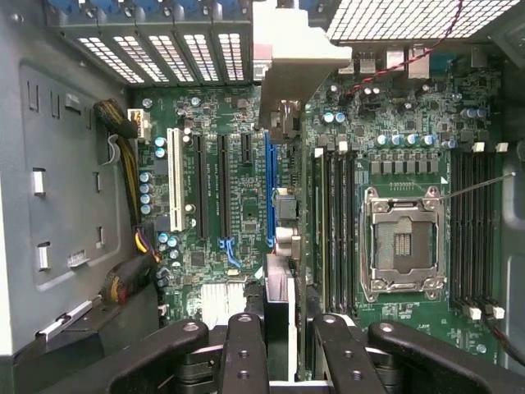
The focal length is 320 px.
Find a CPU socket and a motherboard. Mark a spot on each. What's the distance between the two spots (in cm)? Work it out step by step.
CPU socket: pixel (402, 230), depth ≈ 28.4 cm
Motherboard: pixel (402, 252), depth ≈ 28.6 cm
Offset across the image ≈ 2.0 cm
Depth offset = 28.6 - 28.4 = 0.2 cm
Distance = sqrt(offset across the image^2 + depth offset^2) = sqrt(2.0^2 + 0.2^2) = 2.0 cm
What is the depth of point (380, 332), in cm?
10.1
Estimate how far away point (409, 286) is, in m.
0.28
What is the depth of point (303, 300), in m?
0.12
